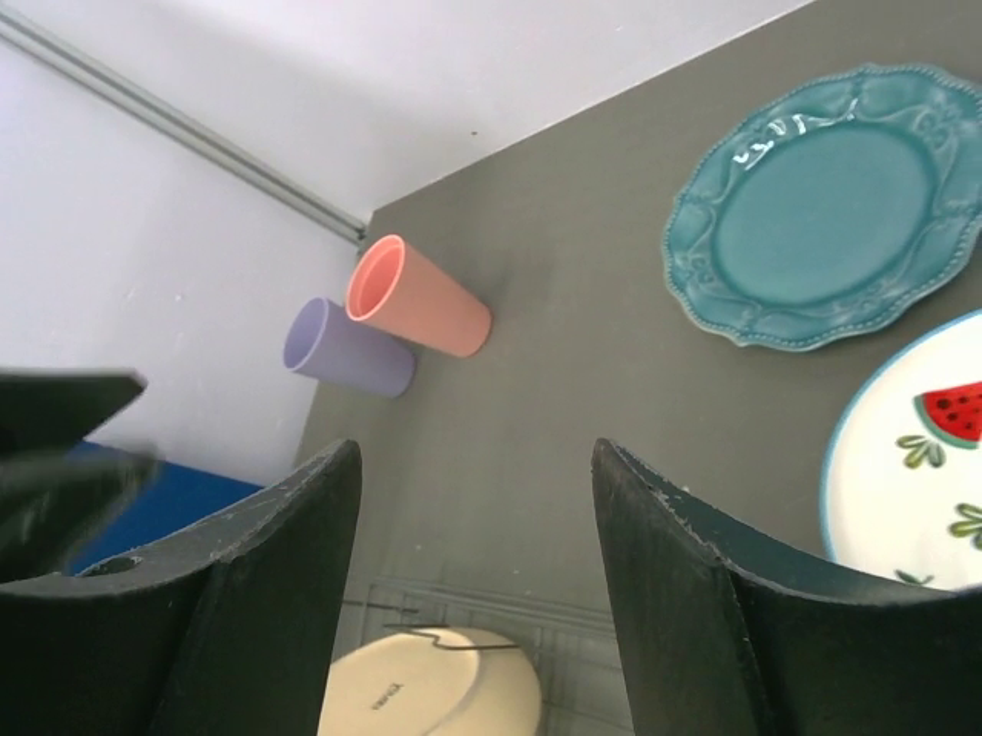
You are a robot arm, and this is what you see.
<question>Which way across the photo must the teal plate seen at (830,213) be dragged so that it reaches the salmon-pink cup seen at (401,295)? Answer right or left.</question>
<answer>Left</answer>
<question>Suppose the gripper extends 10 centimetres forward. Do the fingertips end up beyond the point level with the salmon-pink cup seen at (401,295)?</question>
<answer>No</answer>
